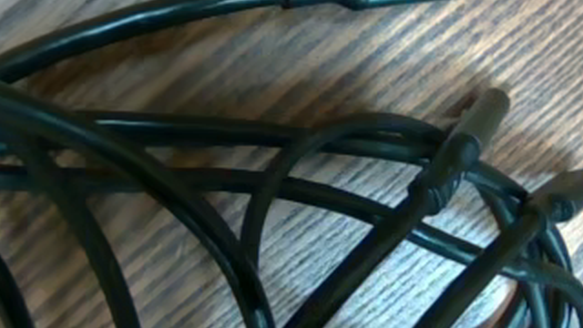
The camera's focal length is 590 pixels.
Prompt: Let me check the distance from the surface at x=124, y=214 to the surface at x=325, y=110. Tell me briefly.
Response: About 4.8 cm apart.

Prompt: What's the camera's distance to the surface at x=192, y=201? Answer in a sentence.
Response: The depth is 10.6 cm.

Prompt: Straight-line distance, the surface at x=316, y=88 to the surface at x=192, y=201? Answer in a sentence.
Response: It's about 3.9 cm.

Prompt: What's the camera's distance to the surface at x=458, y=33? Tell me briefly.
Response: Close to 12.9 cm.

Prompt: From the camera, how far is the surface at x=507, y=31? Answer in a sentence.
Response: It's 13.1 cm away.

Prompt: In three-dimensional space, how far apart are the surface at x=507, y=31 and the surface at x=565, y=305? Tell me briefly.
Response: Close to 6.9 cm.

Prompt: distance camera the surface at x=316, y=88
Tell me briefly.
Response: Around 12.8 cm.

